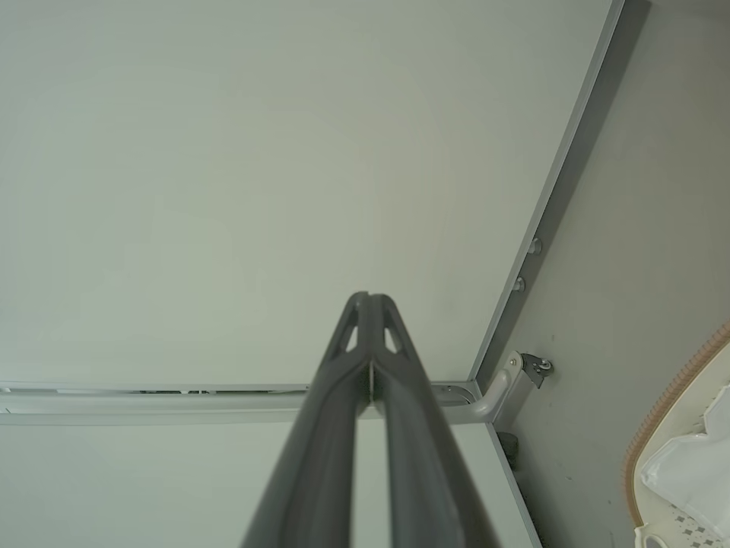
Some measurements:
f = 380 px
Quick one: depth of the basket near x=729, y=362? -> From where the picture was taken, the basket near x=729, y=362 is about 29.8 cm away.
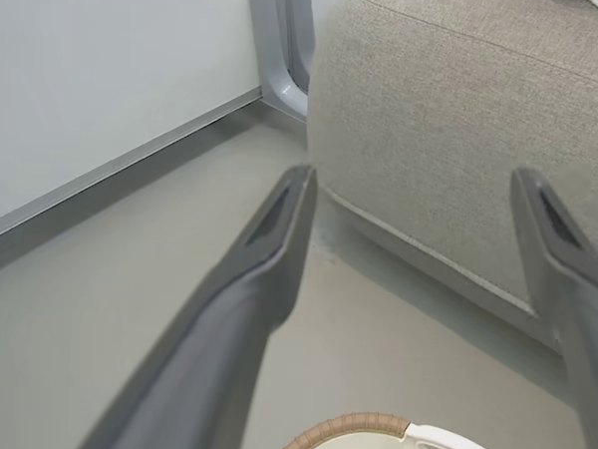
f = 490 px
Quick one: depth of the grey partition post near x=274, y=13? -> From where the picture was taken, the grey partition post near x=274, y=13 is about 64.5 cm away.
